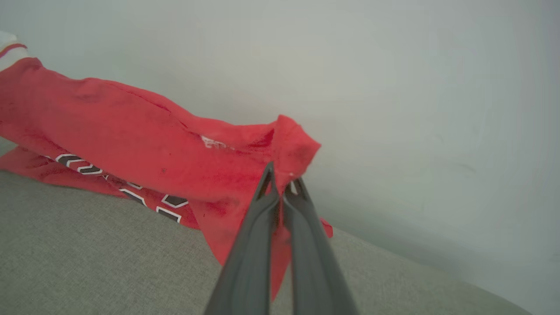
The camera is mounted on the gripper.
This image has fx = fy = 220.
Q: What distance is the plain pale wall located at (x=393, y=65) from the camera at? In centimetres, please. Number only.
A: 22.1
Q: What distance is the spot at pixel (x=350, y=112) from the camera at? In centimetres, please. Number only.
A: 26.9
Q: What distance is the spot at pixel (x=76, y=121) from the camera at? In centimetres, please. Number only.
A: 18.7
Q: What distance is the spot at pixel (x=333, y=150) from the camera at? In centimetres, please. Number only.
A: 31.4
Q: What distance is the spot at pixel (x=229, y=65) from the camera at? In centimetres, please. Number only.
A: 29.2
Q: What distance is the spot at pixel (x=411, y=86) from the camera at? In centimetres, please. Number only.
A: 22.6
